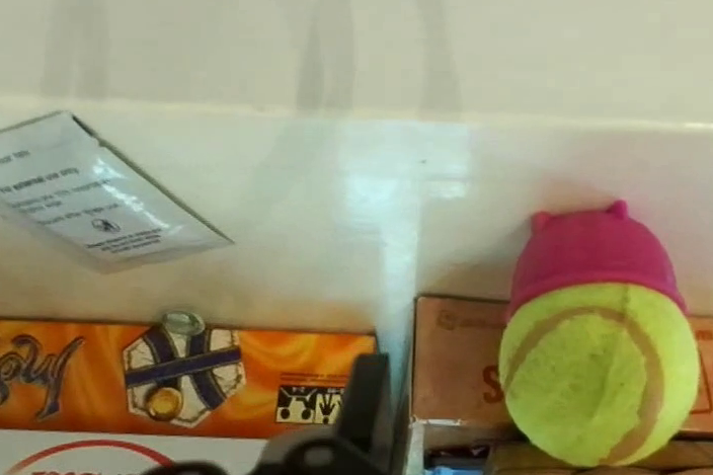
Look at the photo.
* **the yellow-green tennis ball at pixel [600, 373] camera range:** 221 mm
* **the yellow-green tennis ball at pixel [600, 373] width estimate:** 61 mm
